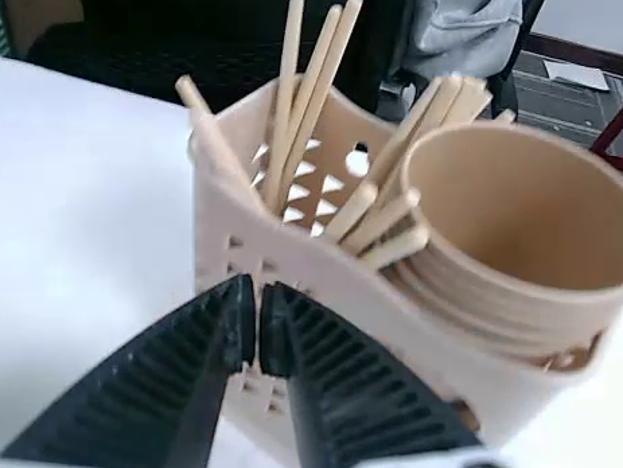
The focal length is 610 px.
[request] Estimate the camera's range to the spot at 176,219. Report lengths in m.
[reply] 0.393 metres.
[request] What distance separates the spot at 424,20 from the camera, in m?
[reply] 0.682 metres.
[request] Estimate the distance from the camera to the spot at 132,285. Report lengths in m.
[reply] 0.353 metres.
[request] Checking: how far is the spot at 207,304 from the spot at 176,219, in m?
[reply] 0.280 metres.
